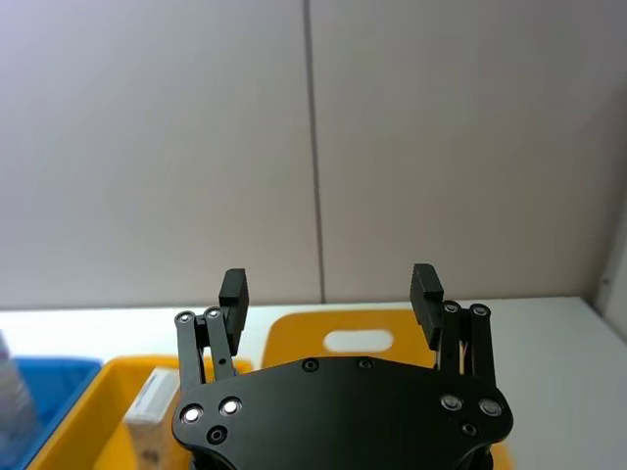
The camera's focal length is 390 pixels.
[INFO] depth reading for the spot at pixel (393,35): 46.4 cm
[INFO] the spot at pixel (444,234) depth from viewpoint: 57.8 cm
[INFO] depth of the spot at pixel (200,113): 51.2 cm
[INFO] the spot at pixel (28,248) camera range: 60.6 cm
